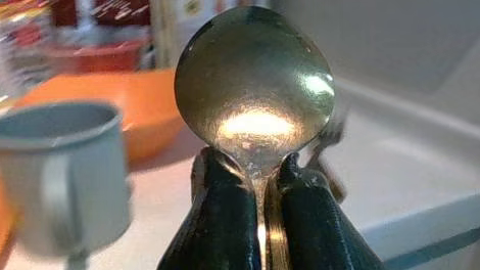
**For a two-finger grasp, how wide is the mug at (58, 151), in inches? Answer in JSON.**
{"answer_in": 2.9}

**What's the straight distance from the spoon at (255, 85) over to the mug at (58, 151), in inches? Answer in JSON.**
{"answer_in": 6.4}

